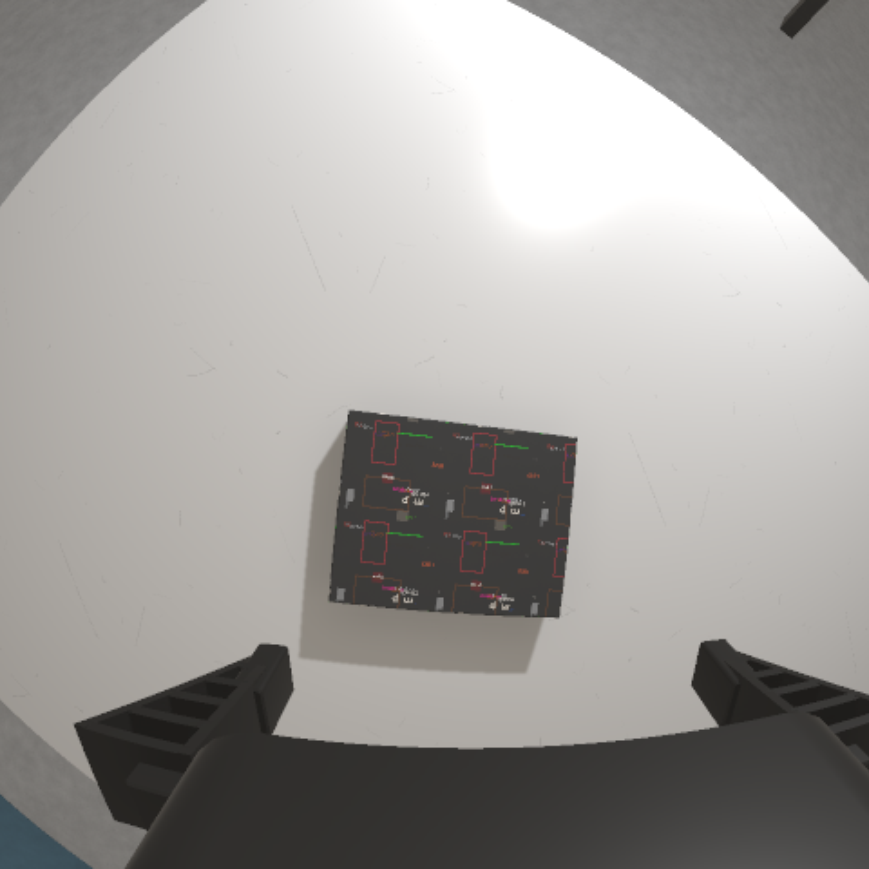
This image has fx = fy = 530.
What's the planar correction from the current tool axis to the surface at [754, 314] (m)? right: 0.24, up: 0.12
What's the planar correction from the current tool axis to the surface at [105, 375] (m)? left: 0.25, up: 0.07
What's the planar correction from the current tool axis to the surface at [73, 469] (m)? left: 0.28, up: 0.00
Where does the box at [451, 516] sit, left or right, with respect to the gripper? left
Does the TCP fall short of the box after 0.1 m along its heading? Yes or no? Yes
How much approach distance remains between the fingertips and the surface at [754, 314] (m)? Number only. 0.31
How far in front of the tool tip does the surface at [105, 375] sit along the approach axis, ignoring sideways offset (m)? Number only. 0.21
